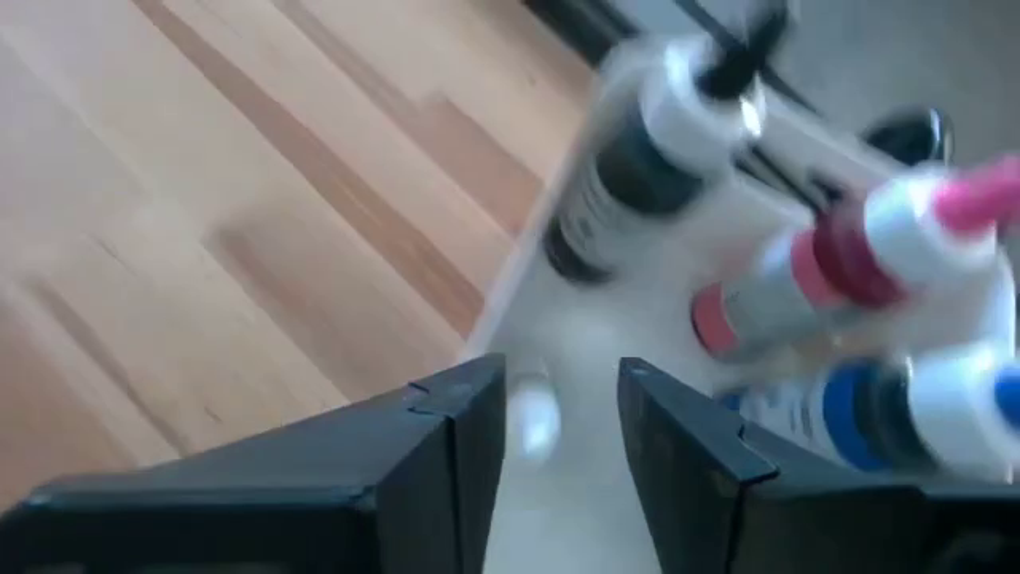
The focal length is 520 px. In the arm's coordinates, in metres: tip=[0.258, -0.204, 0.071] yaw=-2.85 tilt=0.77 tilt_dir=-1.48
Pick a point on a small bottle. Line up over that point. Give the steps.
Small bottle: pixel (692, 120)
Going straight down, the gripper lands at: (504, 427)
Gap right in the image: about 0.029 m
Gap up in the image: about 0.060 m
Image right, in the arm's axes = (cos(yaw), sin(yaw)) = (cos(-2.85), sin(-2.85)) = (-0.958, -0.287)
Image up, in the arm's axes = (-sin(yaw), cos(yaw)) = (0.287, -0.958)
Move = gap right * image right + gap up * image up = 0.029 * (-0.958, -0.287) + 0.060 * (0.287, -0.958) = (-0.011, -0.066) m
New position = tip + move = (0.258, -0.204) + (-0.011, -0.066) = (0.247, -0.270) m
Distance to move = sqrt((-0.011)^2 + (-0.066)^2) = 0.067 m
Already lined up (within 0.02 m)? 0.067 >= 0.02, so no
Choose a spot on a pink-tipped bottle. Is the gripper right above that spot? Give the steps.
Pink-tipped bottle: pixel (904, 239)
Going straight down, the gripper lands at: (504, 427)
Gap right in the image: about 0.086 m
Gap up in the image: about 0.038 m
Image right, in the arm's axes = (cos(yaw), sin(yaw)) = (cos(-2.85), sin(-2.85)) = (-0.958, -0.287)
Image up, in the arm's axes = (-sin(yaw), cos(yaw)) = (0.287, -0.958)
Move = gap right * image right + gap up * image up = 0.086 * (-0.958, -0.287) + 0.038 * (0.287, -0.958) = (-0.071, -0.061) m
New position = tip + move = (0.258, -0.204) + (-0.071, -0.061) = (0.187, -0.265) m
Distance to move = sqrt((-0.071)^2 + (-0.061)^2) = 0.094 m
Lined up (within 0.02 m)? 0.094 >= 0.02, so no
